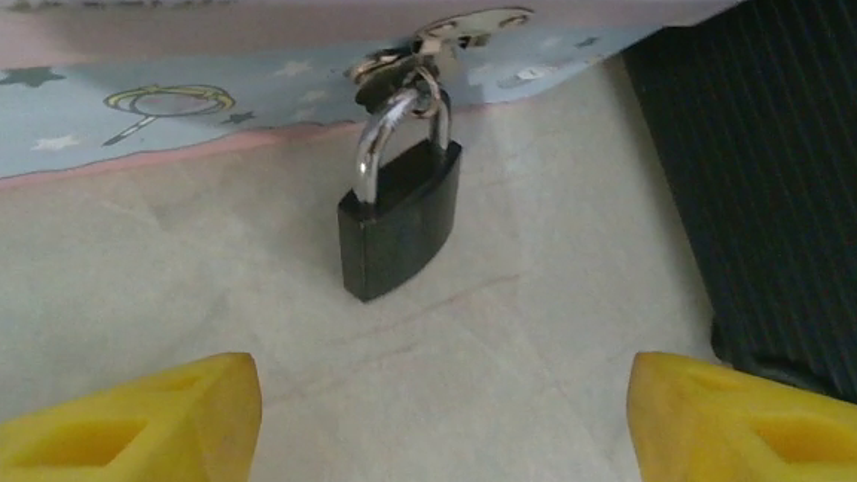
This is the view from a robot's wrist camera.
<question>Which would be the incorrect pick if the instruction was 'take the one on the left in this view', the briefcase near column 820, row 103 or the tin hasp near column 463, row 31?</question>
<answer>The briefcase</answer>
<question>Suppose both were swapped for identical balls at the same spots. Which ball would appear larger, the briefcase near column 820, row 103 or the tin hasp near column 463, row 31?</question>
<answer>The tin hasp</answer>
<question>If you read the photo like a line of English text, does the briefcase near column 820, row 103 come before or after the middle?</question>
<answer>After</answer>
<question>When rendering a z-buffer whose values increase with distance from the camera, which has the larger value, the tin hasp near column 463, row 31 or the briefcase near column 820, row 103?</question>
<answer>The briefcase</answer>
